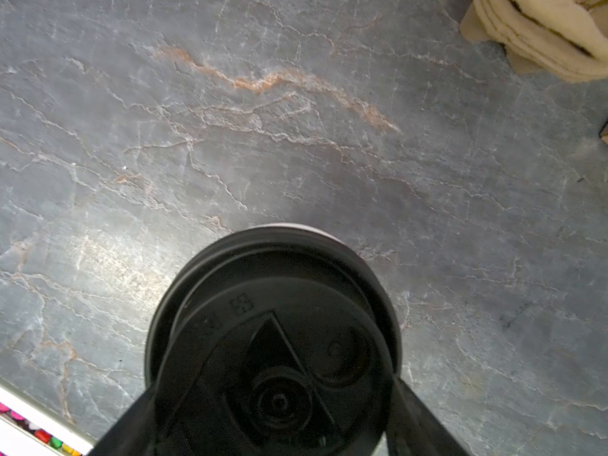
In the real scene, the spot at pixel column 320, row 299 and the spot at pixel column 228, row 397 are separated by 3.8 cm, point to point.
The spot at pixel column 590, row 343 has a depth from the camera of 25.2 cm.
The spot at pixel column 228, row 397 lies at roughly 8.3 cm from the camera.
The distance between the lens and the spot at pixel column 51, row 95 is 18.1 cm.
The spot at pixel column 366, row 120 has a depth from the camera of 21.4 cm.
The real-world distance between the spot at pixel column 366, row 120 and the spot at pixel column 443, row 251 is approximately 10.7 cm.
